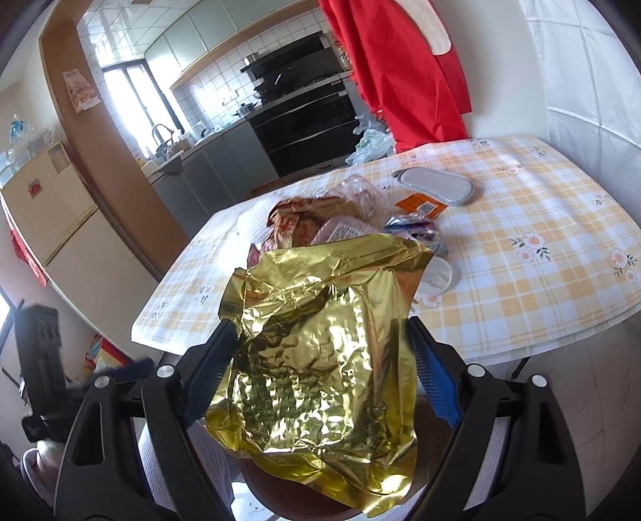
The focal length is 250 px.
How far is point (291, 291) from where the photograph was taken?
0.373ft

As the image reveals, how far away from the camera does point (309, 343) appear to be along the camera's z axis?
0.100m

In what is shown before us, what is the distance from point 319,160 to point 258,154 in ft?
1.933

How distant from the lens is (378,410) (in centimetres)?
8.8

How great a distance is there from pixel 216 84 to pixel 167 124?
0.736m

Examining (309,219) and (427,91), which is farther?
(427,91)

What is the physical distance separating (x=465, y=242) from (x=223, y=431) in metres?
0.368

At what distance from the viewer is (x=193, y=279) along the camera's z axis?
1.896 feet

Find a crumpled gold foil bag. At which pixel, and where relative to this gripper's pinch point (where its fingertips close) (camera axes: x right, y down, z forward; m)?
(320, 360), offset (-0.001, 0.007, -0.032)

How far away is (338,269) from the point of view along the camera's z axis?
11.4 centimetres

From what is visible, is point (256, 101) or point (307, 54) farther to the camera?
point (256, 101)

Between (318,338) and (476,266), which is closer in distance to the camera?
(318,338)

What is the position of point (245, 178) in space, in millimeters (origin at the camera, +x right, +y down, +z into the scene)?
(-757, -783, 2308)

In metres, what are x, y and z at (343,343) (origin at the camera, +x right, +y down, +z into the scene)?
(0.009, 0.035, 0.096)

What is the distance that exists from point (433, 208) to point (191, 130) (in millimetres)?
2875

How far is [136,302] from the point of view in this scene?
1079 millimetres

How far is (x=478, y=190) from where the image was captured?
395 millimetres

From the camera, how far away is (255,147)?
210.0 cm
